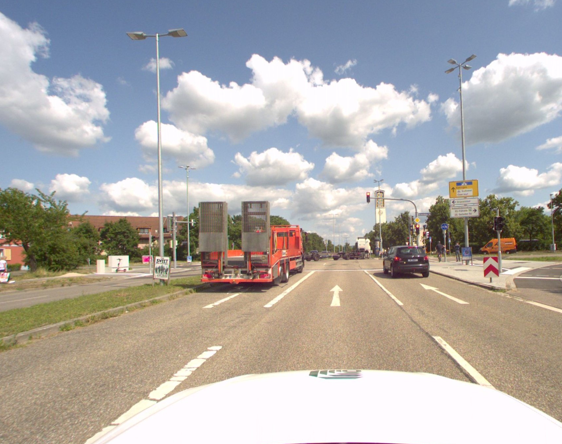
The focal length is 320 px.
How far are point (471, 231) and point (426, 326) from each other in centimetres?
6731

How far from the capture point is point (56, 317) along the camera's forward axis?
24.5 feet

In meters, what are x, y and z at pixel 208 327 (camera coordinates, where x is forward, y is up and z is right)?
(6.46, -2.07, -1.38)

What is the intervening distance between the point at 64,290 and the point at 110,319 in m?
12.6

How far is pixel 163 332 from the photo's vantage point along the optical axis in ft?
20.6

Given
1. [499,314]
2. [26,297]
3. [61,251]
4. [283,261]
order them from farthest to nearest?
[61,251], [26,297], [283,261], [499,314]

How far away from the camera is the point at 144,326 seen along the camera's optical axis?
6846 millimetres

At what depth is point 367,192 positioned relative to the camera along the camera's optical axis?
2526 centimetres

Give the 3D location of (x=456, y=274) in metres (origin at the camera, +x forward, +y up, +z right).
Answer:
(14.30, -2.52, 8.58)

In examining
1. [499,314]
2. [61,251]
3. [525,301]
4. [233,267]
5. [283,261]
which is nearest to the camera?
[499,314]

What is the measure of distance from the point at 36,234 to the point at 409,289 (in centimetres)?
2681

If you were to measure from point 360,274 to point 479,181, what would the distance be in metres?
11.2

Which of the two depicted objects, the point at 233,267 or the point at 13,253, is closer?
the point at 233,267

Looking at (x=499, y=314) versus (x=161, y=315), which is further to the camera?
(x=161, y=315)

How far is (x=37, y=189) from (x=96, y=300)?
896 inches

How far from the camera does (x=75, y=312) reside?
8.14 metres

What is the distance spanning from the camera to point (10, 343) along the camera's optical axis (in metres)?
5.73

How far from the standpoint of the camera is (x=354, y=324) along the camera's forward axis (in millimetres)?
5997

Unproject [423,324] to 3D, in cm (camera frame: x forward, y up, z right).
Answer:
(570, -196, 278)

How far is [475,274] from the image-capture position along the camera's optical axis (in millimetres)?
14227

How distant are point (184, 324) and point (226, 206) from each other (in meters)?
5.55

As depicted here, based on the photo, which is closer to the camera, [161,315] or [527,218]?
[161,315]

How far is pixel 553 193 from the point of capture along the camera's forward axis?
41.7 meters
